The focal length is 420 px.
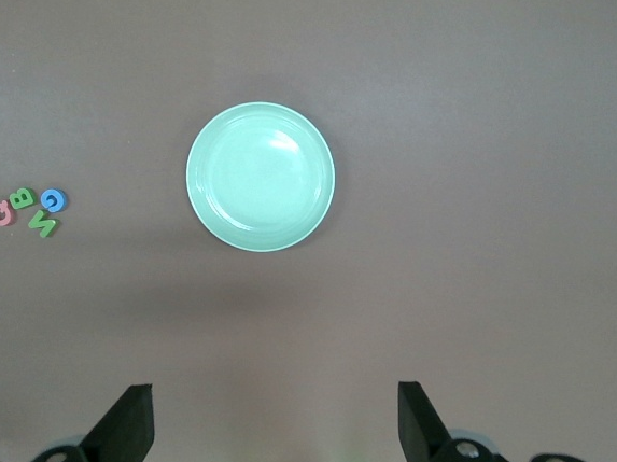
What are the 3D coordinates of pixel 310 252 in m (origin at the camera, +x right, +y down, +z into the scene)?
(0.003, 0.031, 0.601)

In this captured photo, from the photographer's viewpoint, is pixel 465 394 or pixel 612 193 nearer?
pixel 612 193

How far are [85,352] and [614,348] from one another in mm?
801

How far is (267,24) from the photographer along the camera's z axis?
547 millimetres

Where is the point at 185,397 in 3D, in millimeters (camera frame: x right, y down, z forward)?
(-191, 260, 638)

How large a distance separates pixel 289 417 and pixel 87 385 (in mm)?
318

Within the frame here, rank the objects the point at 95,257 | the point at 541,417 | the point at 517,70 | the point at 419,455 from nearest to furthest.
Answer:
the point at 419,455 < the point at 517,70 < the point at 95,257 < the point at 541,417

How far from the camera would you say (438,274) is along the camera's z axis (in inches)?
23.80

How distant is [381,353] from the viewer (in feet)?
2.054

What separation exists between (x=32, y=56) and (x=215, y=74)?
0.247 metres

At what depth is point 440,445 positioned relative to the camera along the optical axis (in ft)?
0.363

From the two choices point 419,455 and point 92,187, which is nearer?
point 419,455

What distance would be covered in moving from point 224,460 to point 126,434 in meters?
0.620

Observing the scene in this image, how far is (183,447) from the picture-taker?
2.143 ft

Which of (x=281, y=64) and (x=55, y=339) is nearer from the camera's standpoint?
(x=281, y=64)

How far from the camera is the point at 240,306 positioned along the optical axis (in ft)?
2.014

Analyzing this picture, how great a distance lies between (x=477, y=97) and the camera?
1.842 ft

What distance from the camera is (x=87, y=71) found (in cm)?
55.7

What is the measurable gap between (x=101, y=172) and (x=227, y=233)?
0.197 m

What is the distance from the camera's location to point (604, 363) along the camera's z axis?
62.8cm

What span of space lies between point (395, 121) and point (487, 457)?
515 mm

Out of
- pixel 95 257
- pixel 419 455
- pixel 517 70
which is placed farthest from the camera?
pixel 95 257

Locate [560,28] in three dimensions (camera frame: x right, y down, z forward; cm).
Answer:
(32.7, -26.3, 54.5)
